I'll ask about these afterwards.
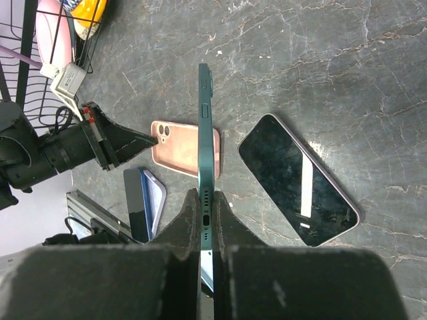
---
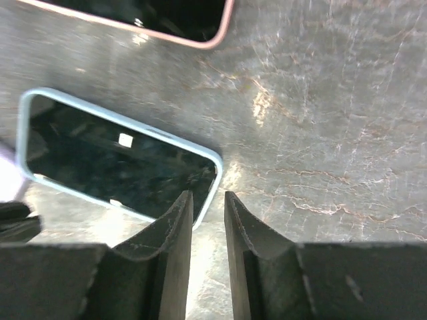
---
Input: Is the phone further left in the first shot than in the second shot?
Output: no
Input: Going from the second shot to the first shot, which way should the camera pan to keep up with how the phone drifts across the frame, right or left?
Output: right
